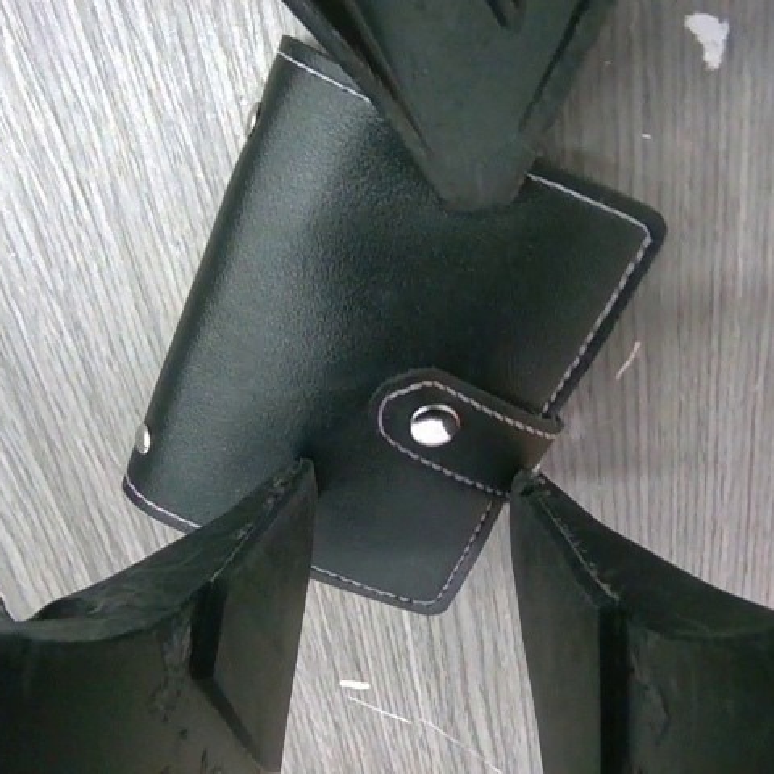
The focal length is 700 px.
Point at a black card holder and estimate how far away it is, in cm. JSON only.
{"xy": [387, 307], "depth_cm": 13.1}
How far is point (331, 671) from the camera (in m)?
0.20
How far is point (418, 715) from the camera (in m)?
0.21
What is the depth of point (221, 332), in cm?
13.6
